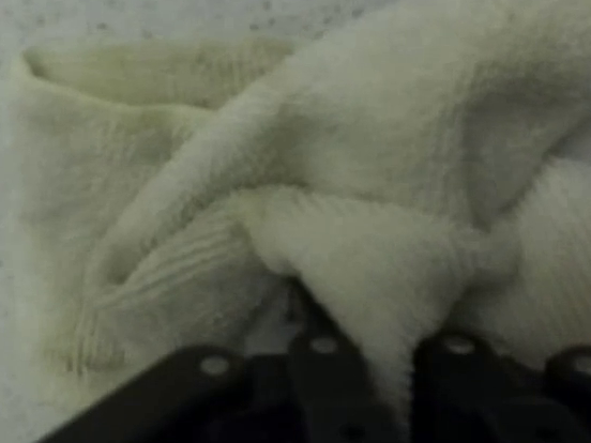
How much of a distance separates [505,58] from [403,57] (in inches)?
0.66

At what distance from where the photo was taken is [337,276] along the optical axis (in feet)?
0.450

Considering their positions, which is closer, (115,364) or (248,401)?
(248,401)

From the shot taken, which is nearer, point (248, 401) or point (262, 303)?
point (248, 401)

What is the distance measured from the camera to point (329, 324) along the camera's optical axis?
13.8cm

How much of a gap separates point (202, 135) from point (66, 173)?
3.0 cm

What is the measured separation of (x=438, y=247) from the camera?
14.0 cm

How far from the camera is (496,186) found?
0.487 ft

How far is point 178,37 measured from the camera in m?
0.150

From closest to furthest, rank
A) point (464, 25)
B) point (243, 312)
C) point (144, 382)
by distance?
point (144, 382)
point (464, 25)
point (243, 312)

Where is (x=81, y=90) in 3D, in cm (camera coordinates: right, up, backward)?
(-4.2, 2.6, -15.1)

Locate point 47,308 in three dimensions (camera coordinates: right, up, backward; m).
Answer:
(-0.053, -0.019, -0.163)

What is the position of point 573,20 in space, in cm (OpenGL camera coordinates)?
(4.6, 3.3, -13.7)

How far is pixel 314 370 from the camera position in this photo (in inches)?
4.77

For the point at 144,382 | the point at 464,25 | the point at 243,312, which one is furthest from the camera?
the point at 243,312

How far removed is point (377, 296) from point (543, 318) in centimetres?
3.7

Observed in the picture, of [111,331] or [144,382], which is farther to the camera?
[111,331]

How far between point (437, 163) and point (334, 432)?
0.057 m

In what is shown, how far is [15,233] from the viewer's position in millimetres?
162

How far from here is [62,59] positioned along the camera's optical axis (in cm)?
15.0

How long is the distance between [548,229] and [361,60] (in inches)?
1.85

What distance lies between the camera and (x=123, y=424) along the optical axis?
10.4 cm

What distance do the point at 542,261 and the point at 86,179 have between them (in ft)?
0.290
